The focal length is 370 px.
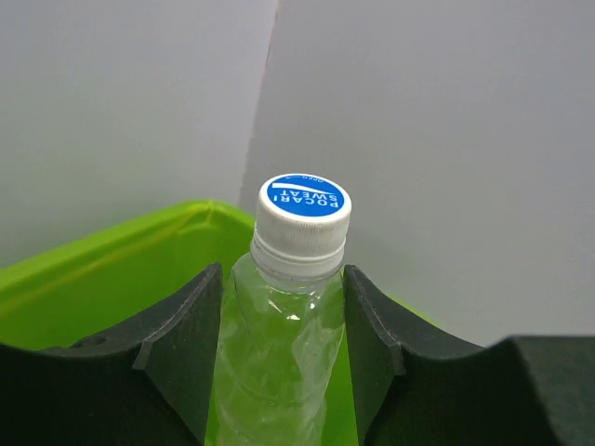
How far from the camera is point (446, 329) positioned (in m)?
0.426

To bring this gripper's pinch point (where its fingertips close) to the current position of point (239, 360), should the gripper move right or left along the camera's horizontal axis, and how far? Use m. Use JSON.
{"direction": "left", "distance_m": 0.018}

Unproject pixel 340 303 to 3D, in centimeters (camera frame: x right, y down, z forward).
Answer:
(1.6, 3.0, 14.6)

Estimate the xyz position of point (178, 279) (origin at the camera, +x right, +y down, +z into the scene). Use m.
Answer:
(-0.131, 0.055, 0.388)

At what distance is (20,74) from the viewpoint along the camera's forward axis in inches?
9.11

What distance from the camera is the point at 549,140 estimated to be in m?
0.321

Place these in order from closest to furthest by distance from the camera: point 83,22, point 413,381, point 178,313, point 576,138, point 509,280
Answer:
point 413,381
point 178,313
point 83,22
point 576,138
point 509,280

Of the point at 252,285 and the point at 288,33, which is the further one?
the point at 288,33

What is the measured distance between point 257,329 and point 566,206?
32.8 centimetres

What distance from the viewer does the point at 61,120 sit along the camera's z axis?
26.6 cm

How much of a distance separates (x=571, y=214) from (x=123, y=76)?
40.7 centimetres

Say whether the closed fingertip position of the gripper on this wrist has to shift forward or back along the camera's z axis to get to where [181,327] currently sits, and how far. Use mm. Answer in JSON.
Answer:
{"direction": "back", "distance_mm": 57}

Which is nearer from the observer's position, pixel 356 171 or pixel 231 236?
pixel 231 236

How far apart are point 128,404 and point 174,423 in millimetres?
27

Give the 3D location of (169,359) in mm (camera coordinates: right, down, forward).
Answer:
(-30, 30, 84)

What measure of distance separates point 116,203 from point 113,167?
3.8 cm

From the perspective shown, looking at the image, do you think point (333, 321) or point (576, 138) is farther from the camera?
point (576, 138)

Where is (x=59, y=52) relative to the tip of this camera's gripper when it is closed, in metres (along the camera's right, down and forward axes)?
(-0.156, -0.137, 0.094)

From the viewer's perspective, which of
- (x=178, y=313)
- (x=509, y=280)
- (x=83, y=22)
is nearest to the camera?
(x=178, y=313)

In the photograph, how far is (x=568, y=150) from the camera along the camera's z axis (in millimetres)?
316

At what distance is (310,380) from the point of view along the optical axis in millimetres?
153

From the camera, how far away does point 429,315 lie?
1.420 feet

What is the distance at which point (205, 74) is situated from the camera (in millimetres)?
362

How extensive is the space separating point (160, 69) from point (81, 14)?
7.6 cm

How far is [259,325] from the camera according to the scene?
13.8 cm

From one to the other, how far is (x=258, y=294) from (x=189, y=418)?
0.050 m

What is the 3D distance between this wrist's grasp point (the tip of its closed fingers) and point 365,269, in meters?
0.324
